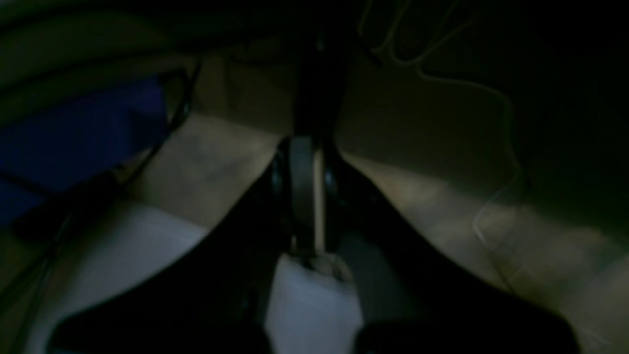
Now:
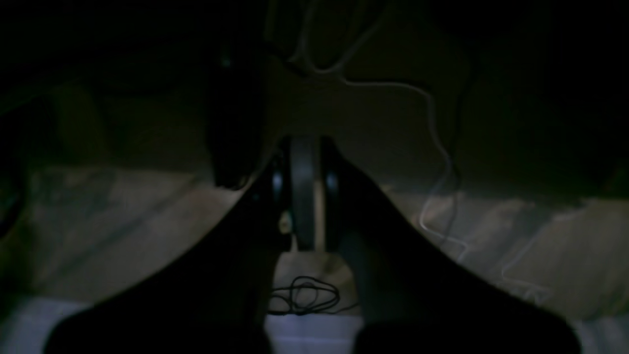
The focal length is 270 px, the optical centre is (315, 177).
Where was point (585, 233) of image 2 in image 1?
out of view
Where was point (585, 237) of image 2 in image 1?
out of view
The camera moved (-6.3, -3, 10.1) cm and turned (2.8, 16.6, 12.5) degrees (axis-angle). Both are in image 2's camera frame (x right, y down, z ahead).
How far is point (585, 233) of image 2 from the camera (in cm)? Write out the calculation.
Same point in image 1: out of view, so can't triangulate
Depth by eye: about 82.2 cm
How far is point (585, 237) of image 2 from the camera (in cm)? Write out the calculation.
Same point in image 1: out of view, so can't triangulate
Depth by eye: about 82.7 cm
